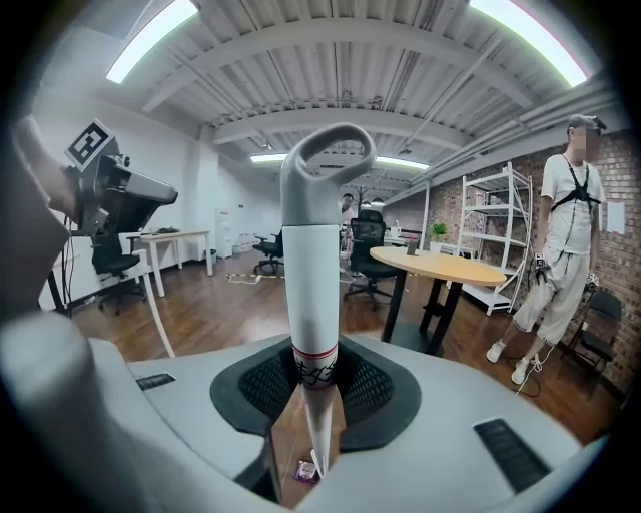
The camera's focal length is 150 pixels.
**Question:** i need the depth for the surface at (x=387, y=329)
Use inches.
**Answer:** Roughly 69.9 inches

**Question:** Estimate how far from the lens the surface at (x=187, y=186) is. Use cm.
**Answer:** Roughly 386.6 centimeters

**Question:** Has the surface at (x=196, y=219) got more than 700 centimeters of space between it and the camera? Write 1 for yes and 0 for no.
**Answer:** 0

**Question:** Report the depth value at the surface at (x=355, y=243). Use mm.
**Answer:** Roughly 2688 millimeters

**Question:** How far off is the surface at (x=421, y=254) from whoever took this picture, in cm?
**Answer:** Roughly 158.7 centimeters

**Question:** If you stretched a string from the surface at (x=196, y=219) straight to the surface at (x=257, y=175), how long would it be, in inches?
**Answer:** Roughly 190.9 inches

